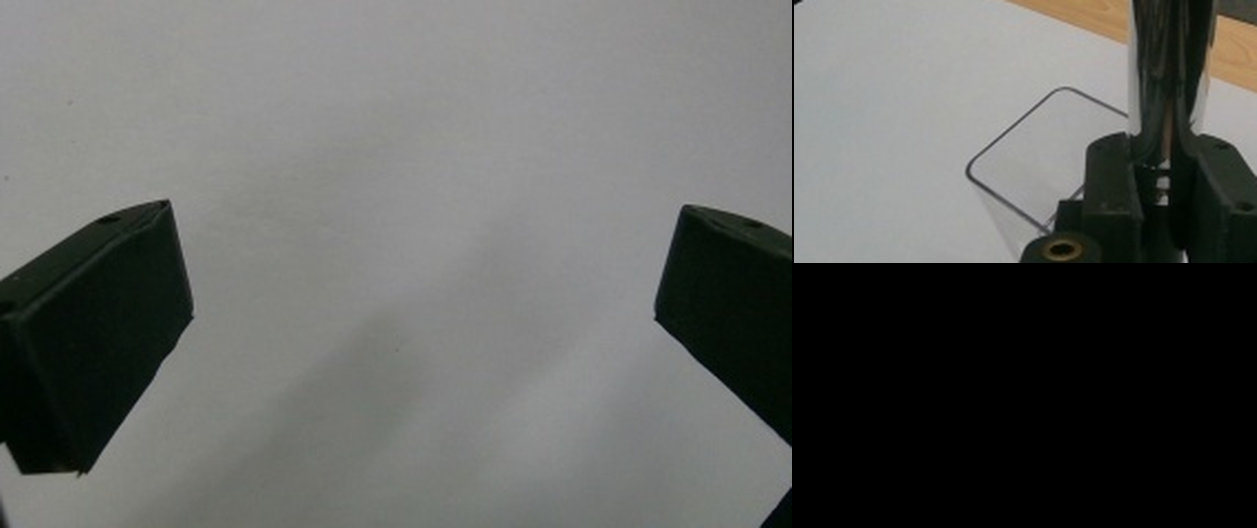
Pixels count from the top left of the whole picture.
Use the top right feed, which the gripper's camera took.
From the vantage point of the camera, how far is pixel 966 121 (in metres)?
0.375

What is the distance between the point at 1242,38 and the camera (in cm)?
39.5

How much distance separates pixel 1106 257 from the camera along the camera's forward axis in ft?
0.244

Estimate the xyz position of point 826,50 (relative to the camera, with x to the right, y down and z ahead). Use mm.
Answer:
(-181, -75, 492)

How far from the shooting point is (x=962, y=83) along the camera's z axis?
0.409 meters

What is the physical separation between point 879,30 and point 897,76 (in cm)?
8.2

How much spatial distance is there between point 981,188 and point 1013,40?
10.44 inches

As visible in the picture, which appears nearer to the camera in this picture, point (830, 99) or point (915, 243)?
point (915, 243)

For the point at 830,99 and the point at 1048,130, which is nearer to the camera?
the point at 1048,130

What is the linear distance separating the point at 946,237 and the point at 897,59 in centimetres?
20.5

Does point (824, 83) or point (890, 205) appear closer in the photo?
point (890, 205)

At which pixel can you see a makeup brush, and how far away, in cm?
[1173,54], 7.8 cm

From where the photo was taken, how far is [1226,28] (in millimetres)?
411

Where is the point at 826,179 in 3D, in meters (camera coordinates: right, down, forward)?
(-0.137, 0.034, 0.369)

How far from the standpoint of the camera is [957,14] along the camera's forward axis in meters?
0.485

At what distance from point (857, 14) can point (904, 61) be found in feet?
0.368

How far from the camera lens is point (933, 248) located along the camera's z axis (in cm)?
30.2

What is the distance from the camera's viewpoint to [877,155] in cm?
37.4
